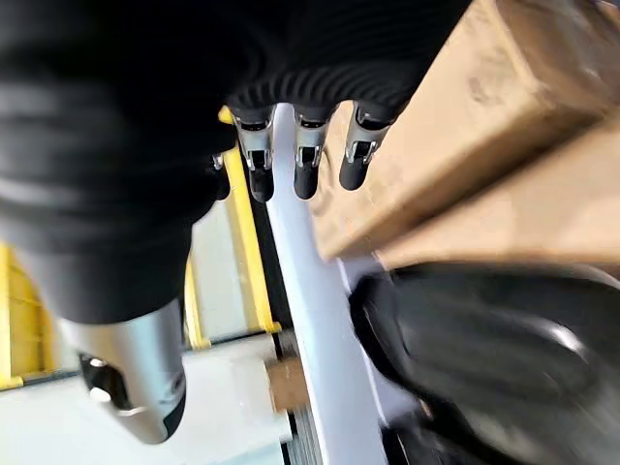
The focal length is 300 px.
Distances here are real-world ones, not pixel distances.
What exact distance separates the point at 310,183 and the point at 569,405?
0.658 ft

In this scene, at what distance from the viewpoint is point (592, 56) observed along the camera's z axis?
8.34 inches

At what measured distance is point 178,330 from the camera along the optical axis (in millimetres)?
76

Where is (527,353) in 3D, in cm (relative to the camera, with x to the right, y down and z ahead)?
(15.0, 6.9, 19.8)

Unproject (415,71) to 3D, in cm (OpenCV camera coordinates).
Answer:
(2.9, -4.3, 7.4)

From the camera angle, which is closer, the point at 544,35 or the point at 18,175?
the point at 18,175

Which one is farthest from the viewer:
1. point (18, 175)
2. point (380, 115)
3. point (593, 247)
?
point (593, 247)

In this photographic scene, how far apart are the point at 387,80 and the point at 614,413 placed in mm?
212

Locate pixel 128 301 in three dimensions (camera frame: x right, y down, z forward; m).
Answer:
(-0.034, 0.011, 0.063)

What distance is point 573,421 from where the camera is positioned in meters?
0.177

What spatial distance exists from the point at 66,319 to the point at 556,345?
0.238 metres

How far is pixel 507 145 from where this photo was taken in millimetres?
192

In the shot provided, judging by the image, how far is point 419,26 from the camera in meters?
0.062

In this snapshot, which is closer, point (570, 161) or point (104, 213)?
point (104, 213)

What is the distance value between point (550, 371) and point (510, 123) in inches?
5.92

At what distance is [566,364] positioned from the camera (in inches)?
7.00

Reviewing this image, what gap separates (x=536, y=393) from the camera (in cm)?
19.7

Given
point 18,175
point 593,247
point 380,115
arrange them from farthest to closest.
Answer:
point 593,247 → point 380,115 → point 18,175

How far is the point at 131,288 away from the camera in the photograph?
0.062 metres

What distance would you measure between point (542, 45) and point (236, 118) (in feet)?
0.653

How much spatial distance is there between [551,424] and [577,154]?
0.541 ft

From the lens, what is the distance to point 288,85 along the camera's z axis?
0.071 meters
